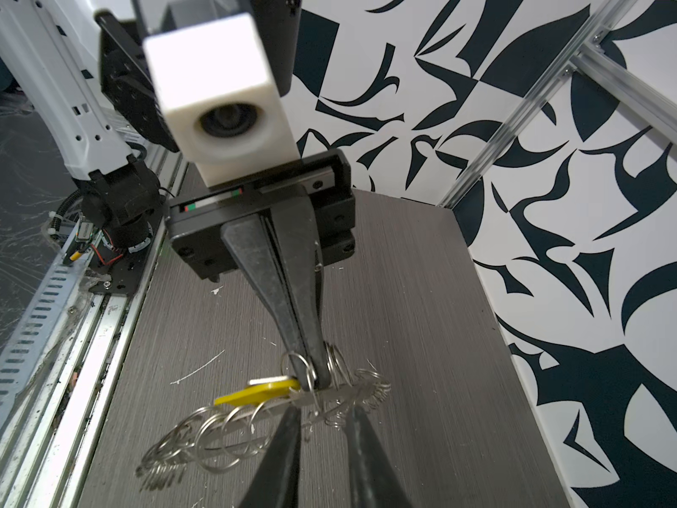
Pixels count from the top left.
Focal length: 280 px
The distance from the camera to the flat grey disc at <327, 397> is 120 mm.
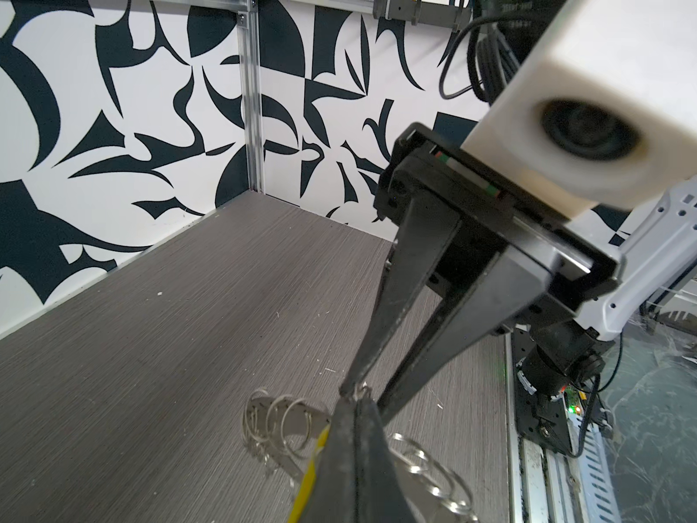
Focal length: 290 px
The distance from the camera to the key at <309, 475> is 69 mm.
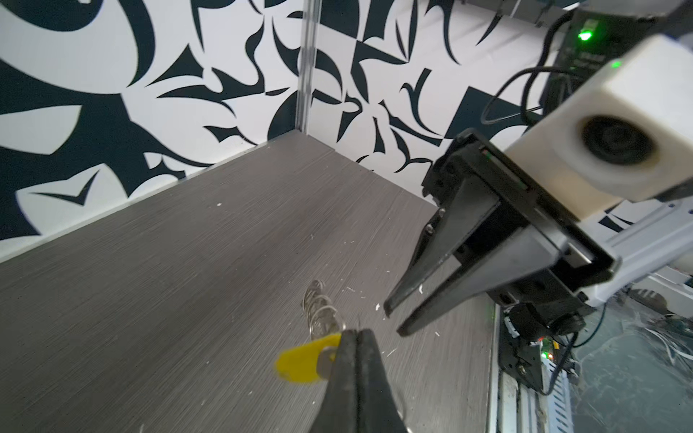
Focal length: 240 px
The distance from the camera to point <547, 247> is 114 mm.
